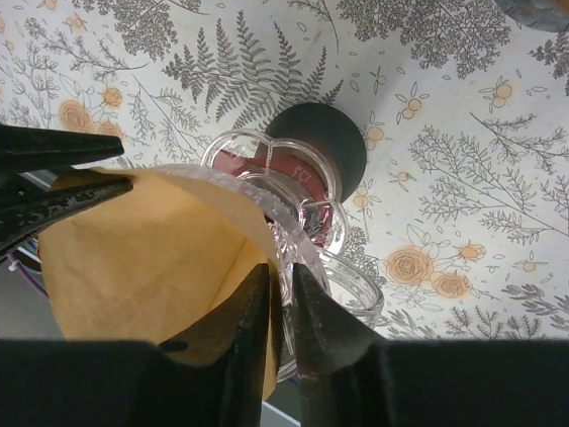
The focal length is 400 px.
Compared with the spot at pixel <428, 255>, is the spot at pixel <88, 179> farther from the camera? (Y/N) N
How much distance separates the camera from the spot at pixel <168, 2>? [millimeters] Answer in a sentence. The depth is 323 mm.
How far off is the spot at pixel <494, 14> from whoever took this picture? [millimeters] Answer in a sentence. It's 266 mm away.
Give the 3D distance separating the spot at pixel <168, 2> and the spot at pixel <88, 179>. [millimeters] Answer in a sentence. I'd say 254 mm.
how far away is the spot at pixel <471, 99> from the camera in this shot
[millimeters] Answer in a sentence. I'd estimate 291 mm.
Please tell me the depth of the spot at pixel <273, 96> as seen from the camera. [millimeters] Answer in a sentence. I'd estimate 333 mm.
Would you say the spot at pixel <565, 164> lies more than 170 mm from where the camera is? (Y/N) Y
